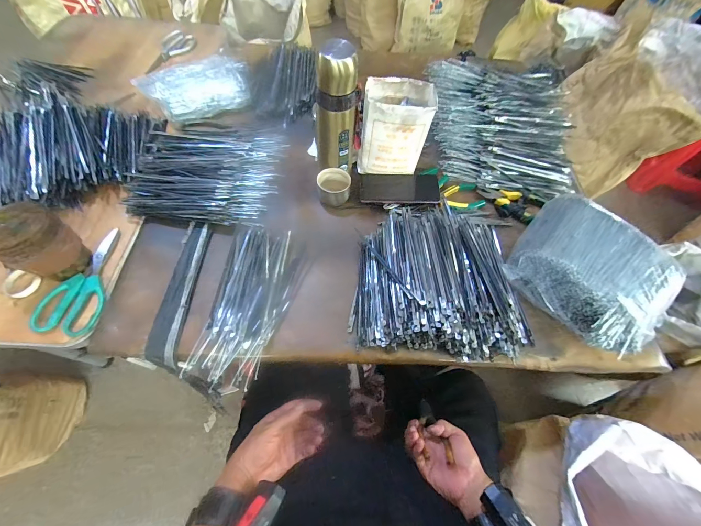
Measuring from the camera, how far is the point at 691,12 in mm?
1397

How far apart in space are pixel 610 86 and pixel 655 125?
0.542ft

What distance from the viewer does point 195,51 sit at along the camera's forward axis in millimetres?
826

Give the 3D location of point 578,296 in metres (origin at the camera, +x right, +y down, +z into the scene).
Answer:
(0.340, 0.049, 0.442)

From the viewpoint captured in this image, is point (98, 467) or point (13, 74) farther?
point (98, 467)

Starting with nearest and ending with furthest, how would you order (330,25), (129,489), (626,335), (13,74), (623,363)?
(626,335) < (623,363) < (13,74) < (129,489) < (330,25)

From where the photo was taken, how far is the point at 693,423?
62.1 centimetres

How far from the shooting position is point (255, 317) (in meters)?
0.442

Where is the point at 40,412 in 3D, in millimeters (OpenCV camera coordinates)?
(-829, 399, 791)

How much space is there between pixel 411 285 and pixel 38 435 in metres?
1.080

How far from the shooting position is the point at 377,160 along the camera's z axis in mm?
571

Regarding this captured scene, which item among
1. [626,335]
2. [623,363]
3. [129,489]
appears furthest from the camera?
[129,489]

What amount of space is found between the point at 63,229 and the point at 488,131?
0.736 m

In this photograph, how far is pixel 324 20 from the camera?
7.153 feet

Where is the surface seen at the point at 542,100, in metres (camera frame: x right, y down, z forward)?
(0.392, -0.332, 0.605)

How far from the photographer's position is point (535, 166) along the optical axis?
60.3cm

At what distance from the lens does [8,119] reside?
544 mm

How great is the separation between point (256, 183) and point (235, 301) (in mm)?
243

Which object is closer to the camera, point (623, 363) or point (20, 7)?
point (623, 363)

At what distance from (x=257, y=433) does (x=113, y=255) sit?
38.7 cm

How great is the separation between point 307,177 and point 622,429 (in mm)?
701

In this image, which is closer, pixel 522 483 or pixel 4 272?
pixel 4 272

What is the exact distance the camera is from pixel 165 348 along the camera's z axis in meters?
0.432
